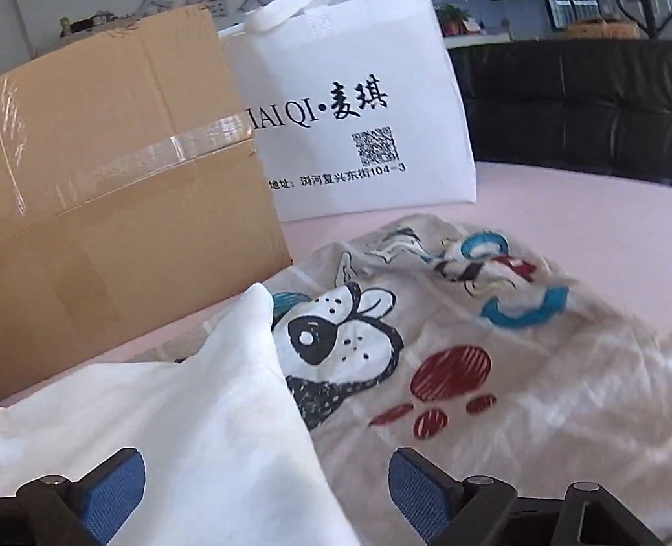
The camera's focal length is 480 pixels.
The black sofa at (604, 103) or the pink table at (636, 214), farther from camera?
black sofa
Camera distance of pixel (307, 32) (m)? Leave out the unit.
0.438
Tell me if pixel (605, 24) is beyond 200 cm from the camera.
No.
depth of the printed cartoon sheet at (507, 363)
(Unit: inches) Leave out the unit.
9.3
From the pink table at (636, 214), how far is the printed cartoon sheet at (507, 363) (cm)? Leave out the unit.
31.2
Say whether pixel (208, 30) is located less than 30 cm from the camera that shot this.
No.
